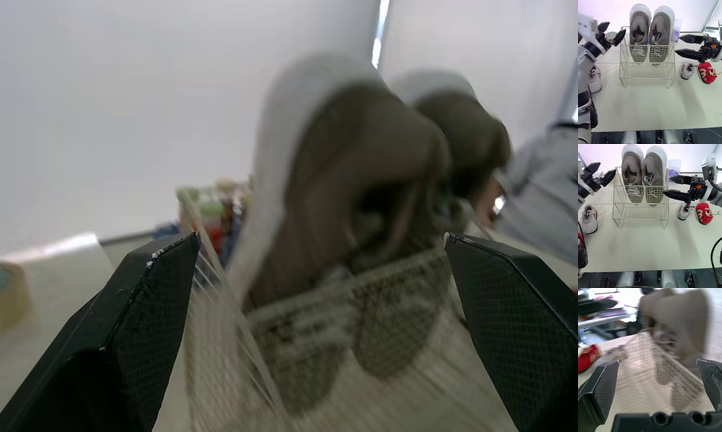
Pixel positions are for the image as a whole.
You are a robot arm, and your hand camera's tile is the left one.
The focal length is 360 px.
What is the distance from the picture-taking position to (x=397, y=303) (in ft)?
0.965

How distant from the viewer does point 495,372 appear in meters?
0.077

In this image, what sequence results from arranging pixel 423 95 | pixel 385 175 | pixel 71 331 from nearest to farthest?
1. pixel 71 331
2. pixel 385 175
3. pixel 423 95

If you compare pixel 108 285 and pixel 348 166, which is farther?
pixel 348 166

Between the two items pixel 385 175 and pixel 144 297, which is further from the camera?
pixel 385 175

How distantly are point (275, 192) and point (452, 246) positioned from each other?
13.0cm

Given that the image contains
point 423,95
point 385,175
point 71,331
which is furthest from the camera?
point 423,95

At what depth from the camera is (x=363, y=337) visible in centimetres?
30.3

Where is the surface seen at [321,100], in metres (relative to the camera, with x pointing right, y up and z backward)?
(0.017, 0.062, -0.196)

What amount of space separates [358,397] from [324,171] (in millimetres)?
285

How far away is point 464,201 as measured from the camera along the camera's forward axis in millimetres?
254

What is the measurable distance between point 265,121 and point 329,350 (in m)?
0.176

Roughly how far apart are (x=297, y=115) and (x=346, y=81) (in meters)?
0.033

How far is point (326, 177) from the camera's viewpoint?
0.189m

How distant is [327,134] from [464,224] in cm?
13.9

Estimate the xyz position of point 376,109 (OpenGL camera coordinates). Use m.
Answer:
(0.044, 0.054, -0.185)

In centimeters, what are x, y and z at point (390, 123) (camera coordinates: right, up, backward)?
(4.9, 4.5, -17.8)

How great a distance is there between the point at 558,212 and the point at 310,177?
965 millimetres

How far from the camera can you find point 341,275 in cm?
23.8

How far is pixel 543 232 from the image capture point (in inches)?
35.77

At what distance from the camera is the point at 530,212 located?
93.3 cm

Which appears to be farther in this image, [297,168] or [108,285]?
[297,168]

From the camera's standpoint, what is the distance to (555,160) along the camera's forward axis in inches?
35.78
